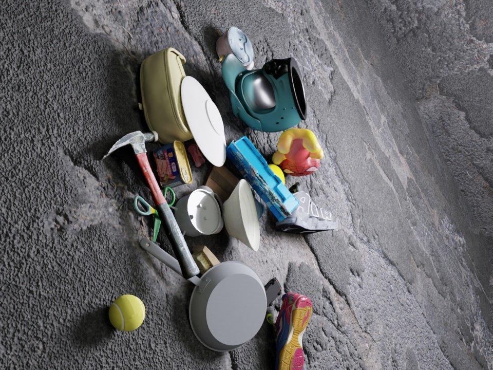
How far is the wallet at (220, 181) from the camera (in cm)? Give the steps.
Opposite edges: (209, 170), (232, 192)
Physical size parallel to the image plane ≈ 8.1 cm
Size in pixels = √((232 - 209)² + (192 - 170)²) = 32 px
Focal length ≈ 470 px
Distance = focal length × physical size / size in pixels = 470 × 8.1 / 32 = 119.0 cm
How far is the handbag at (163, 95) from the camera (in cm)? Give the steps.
Opposite edges: (160, 50), (168, 143)
Physical size parallel to the image plane ≈ 22.1 cm
Size in pixels = √((168 - 160)² + (143 - 50)²) = 93 px
Distance = focal length × physical size / size in pixels = 470 × 22.1 / 93 = 111.7 cm
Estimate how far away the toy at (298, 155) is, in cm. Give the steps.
Opposite edges: (272, 155), (323, 155)
Physical size parallel to the image plane ≈ 15.1 cm
Size in pixels = 323 - 272 = 51 px
Distance = focal length × physical size / size in pixels = 470 × 15.1 / 51 = 139.2 cm
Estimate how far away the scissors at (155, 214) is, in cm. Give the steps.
Opposite edges: (168, 186), (153, 241)
Physical size parallel to the image plane ≈ 12.2 cm
Size in pixels = √((168 - 153)² + (241 - 186)²) = 57 px
Distance = focal length × physical size / size in pixels = 470 × 12.2 / 57 = 100.6 cm
